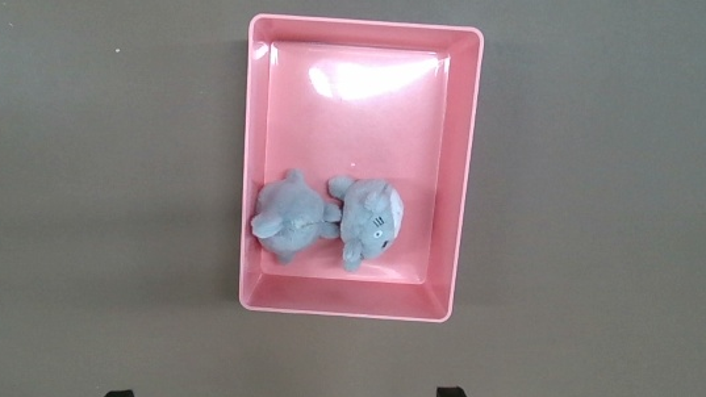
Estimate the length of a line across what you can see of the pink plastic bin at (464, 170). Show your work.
Physical size ~ 32.6 cm
Edges: (347, 316), (367, 21)
Size in the image = sqrt((367 - 347)**2 + (316 - 21)**2) = 296 px
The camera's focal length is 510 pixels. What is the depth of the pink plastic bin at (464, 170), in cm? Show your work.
Distance from the camera = focal length * physical size / size in the image = 510 * 32.6 / 296 = 56.2 cm
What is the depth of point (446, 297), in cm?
59.5
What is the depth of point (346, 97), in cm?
62.7
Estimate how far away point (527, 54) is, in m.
0.611
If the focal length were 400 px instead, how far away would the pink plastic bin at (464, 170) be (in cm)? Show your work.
Distance from the camera = focal length * physical size / size in the image = 400 * 32.6 / 296 = 44.1 cm
